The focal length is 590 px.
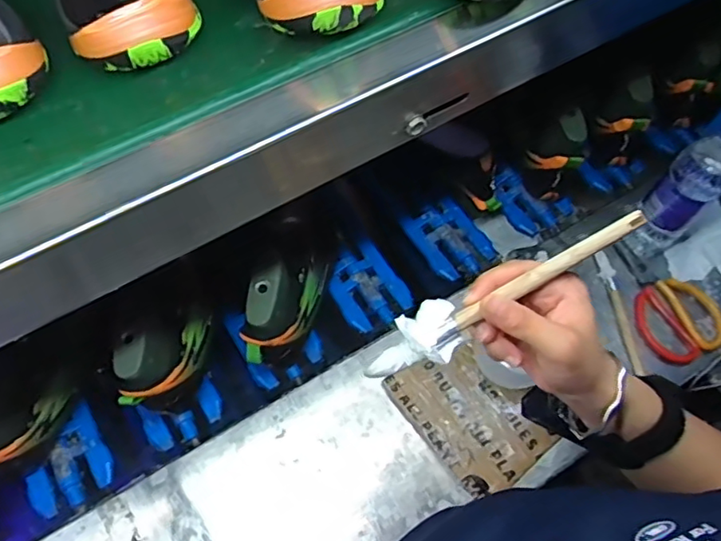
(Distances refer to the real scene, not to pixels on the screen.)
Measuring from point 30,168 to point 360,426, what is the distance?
449 millimetres

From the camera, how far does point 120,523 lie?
24.50 inches

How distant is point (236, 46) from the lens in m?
0.416

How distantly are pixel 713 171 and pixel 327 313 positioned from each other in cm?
55.1

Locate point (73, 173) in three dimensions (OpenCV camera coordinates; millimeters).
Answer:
(-180, -61, 365)

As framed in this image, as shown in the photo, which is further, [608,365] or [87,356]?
[87,356]

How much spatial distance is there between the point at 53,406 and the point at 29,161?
1.316 ft

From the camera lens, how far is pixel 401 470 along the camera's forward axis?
25.96 inches

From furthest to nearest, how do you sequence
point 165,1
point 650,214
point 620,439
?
point 650,214 → point 620,439 → point 165,1

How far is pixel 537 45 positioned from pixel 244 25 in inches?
24.61

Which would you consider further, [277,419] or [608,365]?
[277,419]

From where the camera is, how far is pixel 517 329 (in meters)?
0.356

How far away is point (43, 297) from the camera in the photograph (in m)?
0.718

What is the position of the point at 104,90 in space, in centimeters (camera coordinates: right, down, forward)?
(-17.4, -12.2, 39.5)

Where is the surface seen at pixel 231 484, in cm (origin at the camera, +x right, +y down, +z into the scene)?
(-14.3, 23.7, 64.8)

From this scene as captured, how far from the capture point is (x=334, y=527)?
2.075 feet

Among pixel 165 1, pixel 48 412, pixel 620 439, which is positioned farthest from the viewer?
pixel 48 412

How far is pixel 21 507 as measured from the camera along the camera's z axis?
2.160 ft

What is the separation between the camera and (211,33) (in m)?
0.422

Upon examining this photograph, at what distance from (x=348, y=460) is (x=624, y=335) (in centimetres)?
38.3

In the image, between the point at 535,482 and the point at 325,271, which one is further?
the point at 325,271

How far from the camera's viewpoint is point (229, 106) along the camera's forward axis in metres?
0.392

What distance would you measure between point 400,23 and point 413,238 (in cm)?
45.6
